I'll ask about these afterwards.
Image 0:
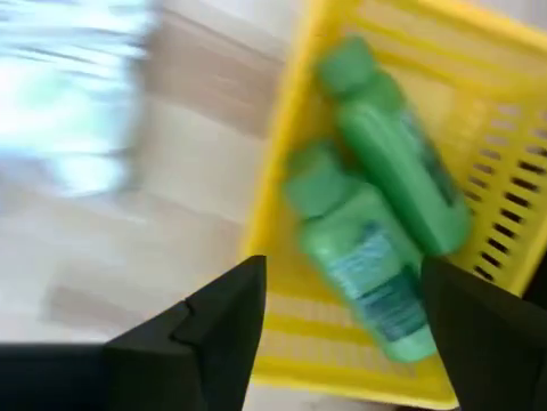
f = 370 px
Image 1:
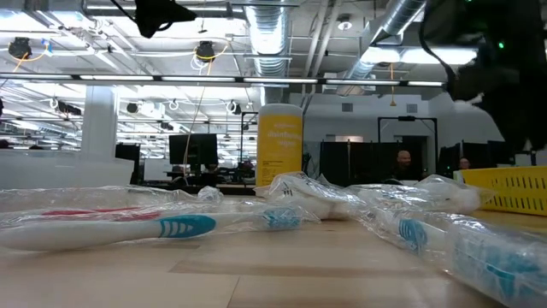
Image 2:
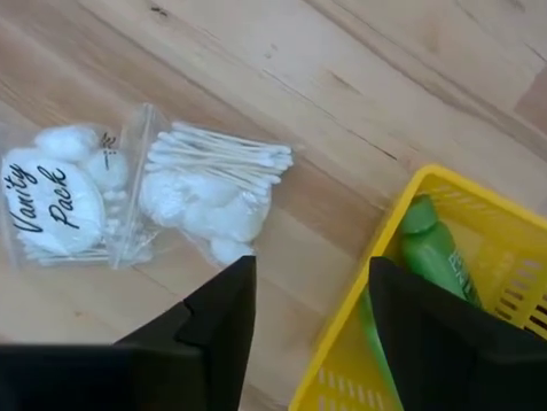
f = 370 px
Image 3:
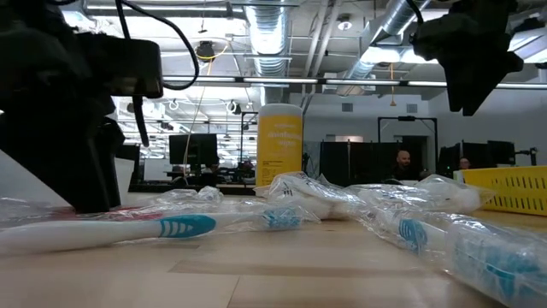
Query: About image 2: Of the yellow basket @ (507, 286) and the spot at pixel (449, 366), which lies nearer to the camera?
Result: the spot at pixel (449, 366)
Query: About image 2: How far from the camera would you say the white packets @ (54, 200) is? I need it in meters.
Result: roughly 0.217 m
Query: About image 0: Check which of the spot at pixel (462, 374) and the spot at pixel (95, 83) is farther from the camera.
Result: the spot at pixel (95, 83)
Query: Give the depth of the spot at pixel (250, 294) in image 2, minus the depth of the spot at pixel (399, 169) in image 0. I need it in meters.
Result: -0.053 m
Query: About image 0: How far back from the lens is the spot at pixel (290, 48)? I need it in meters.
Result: roughly 0.164 m
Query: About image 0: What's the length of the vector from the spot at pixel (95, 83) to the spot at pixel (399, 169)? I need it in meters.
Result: roughly 0.123 m
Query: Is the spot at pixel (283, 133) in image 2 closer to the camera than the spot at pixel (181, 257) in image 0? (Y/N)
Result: N
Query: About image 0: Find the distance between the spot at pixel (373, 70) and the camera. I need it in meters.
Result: roughly 0.140 m
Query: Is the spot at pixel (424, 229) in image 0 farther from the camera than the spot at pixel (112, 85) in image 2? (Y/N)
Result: N
